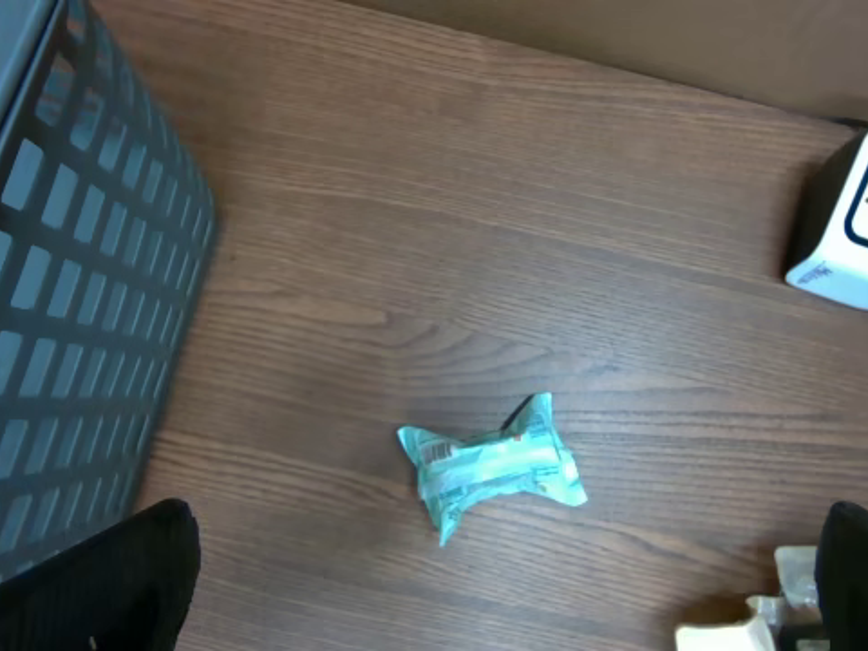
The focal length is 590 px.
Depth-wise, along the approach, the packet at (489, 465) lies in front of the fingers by 25 centimeters.
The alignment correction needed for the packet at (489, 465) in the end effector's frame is 1 centimeter left and 19 centimeters down.
